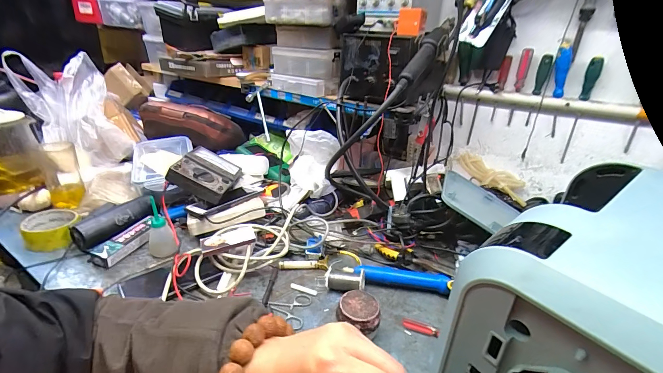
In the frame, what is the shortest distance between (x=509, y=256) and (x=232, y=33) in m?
0.884

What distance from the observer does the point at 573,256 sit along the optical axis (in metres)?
0.223

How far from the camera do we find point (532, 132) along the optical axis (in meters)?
0.781

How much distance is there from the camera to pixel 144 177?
0.734m

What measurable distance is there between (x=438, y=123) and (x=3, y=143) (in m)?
1.004

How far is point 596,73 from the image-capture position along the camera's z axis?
67.2cm

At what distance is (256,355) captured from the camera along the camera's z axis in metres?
0.267

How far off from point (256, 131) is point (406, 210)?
0.646 metres

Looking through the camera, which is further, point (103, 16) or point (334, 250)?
point (103, 16)

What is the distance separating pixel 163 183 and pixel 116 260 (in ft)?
0.644

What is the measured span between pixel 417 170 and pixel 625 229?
51.0 cm

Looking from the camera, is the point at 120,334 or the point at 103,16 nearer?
the point at 120,334

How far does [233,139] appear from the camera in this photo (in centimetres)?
94.7

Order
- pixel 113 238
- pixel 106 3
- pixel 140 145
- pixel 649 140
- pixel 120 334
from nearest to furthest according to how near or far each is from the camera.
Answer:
pixel 120 334 < pixel 113 238 < pixel 649 140 < pixel 140 145 < pixel 106 3

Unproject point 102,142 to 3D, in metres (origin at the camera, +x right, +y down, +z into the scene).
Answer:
(-0.564, -0.109, 0.796)

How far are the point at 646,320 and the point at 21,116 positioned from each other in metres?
1.058

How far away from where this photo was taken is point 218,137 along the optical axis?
923 mm

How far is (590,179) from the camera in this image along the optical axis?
0.398 meters

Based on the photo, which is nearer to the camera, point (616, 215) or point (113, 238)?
point (616, 215)

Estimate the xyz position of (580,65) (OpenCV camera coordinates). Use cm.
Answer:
(52.6, -25.6, 68.3)

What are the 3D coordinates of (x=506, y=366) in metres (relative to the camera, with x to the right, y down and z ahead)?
(0.130, 0.134, 0.241)

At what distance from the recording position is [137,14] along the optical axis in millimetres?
1026

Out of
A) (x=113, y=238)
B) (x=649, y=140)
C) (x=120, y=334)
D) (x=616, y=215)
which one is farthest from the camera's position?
(x=649, y=140)
